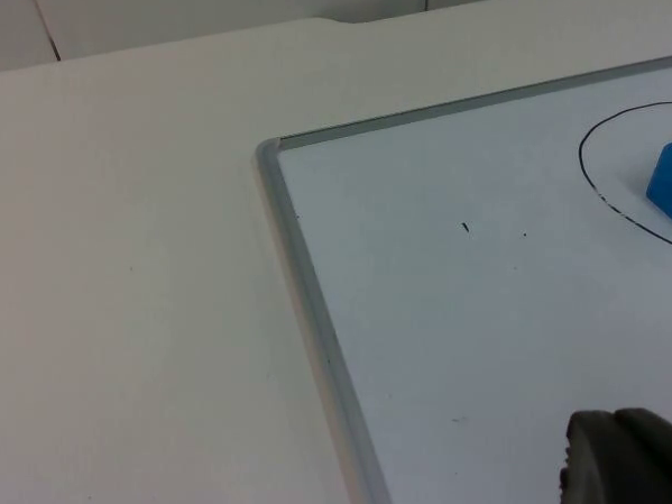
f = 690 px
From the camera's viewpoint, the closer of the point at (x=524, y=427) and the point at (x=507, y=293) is the point at (x=524, y=427).
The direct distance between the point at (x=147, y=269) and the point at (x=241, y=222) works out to 8.0 cm.
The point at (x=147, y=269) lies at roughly 51.1 cm from the camera.
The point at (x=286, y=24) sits 73.9 cm from the camera.
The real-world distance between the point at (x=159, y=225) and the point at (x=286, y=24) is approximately 30.7 cm.
